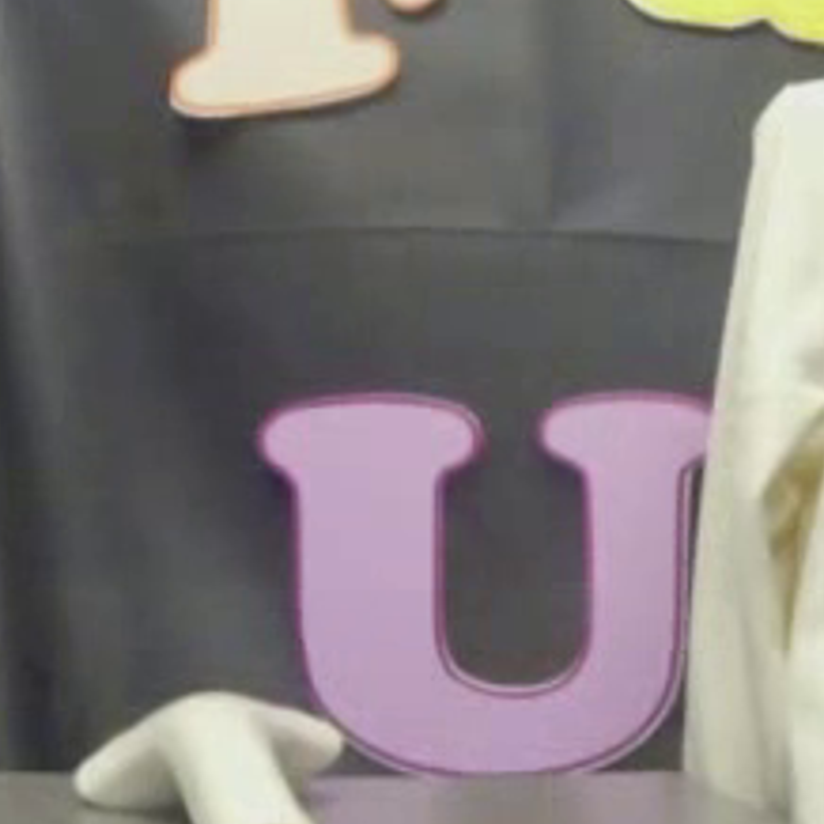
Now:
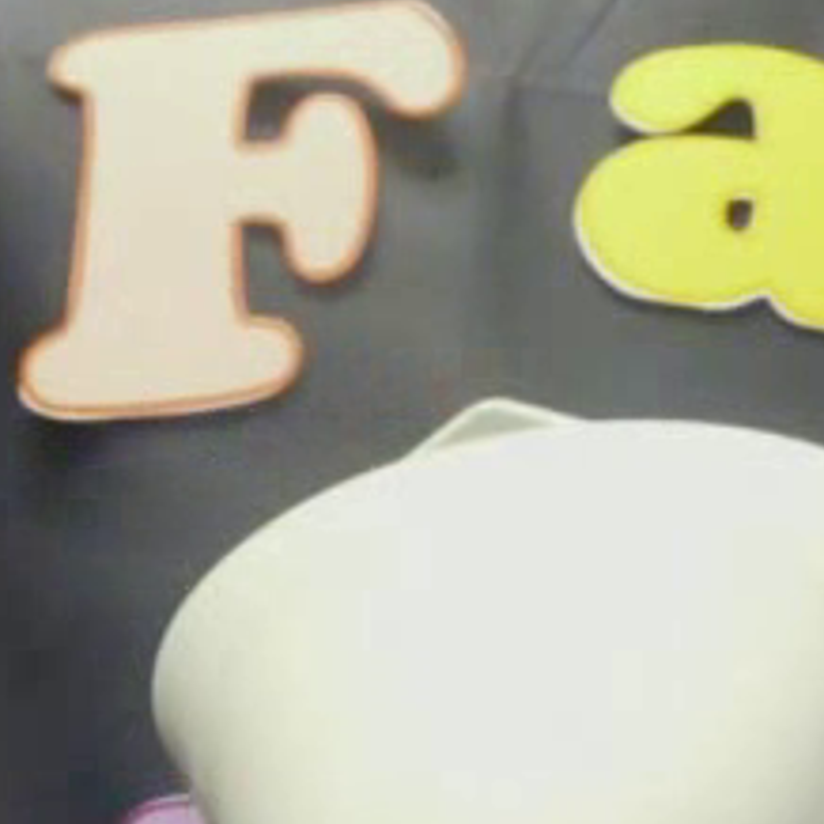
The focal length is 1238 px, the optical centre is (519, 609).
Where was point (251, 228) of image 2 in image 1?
out of view
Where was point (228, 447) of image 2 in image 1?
[341, 133]
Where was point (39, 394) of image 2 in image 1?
[186, 99]
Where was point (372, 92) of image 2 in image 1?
out of view
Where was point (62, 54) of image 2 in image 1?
out of view
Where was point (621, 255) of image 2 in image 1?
out of view
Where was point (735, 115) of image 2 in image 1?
out of view
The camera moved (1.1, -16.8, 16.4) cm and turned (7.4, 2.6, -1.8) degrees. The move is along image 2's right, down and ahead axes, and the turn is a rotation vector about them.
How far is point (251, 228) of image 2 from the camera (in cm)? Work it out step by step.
In image 1: out of view, so can't triangulate
Estimated depth: about 66.4 cm
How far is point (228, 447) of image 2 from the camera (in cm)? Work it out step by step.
In image 1: (341, 133)
Lens distortion: too large to triangulate
Estimated depth: about 64.8 cm
